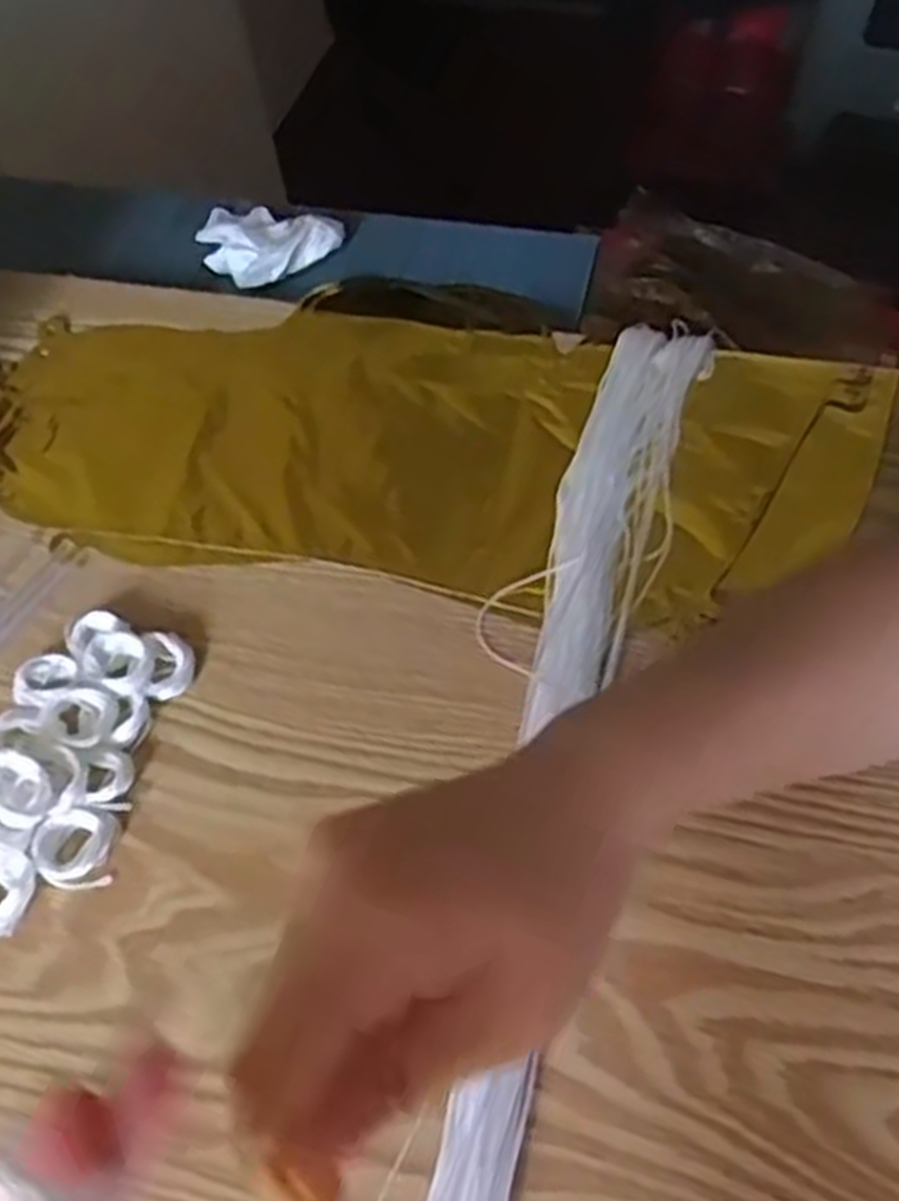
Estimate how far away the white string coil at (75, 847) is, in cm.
40.7
